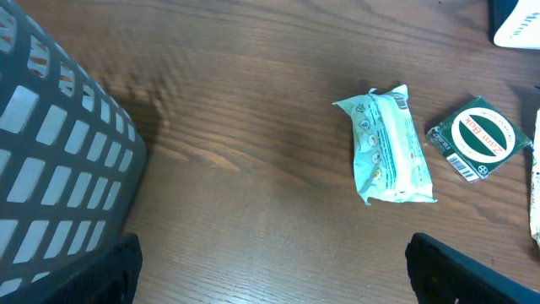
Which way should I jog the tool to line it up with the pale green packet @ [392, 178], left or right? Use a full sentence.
Compared with the jaws, the pale green packet @ [392, 178] is off to the right.
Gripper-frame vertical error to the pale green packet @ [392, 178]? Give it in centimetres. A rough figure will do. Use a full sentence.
The up/down move of the end effector in its own frame that lines it up with the pale green packet @ [392, 178] is 6 centimetres down.
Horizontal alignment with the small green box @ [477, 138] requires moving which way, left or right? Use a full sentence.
With respect to the fingers, the small green box @ [477, 138] is located on the right.
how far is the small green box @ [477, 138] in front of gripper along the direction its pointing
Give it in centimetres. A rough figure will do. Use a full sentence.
Only counting the approach direction, the small green box @ [477, 138] is forward of the fingertip plane by 17 centimetres.
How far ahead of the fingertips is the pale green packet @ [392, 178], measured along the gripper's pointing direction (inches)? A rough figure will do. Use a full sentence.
The along-axis distance from the fingertips to the pale green packet @ [392, 178] works out to 6 inches.
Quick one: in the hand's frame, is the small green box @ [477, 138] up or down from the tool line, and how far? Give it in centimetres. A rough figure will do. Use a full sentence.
For the arm to point straight at the small green box @ [477, 138], its up/down shift in the gripper's frame is 3 centimetres down.
